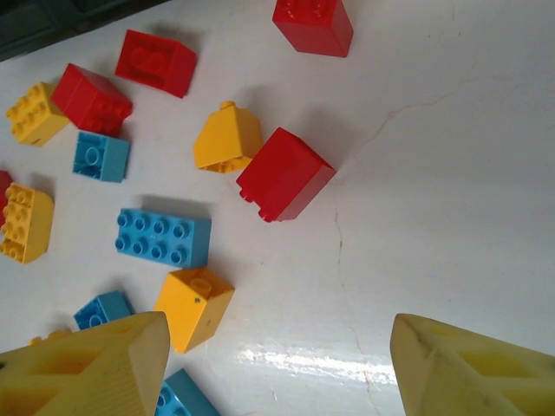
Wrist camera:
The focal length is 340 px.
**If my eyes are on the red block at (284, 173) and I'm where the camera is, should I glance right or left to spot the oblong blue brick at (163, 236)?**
left

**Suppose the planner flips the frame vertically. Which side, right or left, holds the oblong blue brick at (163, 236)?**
left

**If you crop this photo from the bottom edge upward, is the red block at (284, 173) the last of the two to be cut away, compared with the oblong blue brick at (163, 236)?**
yes

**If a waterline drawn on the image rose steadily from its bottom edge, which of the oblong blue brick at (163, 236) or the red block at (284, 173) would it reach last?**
the red block

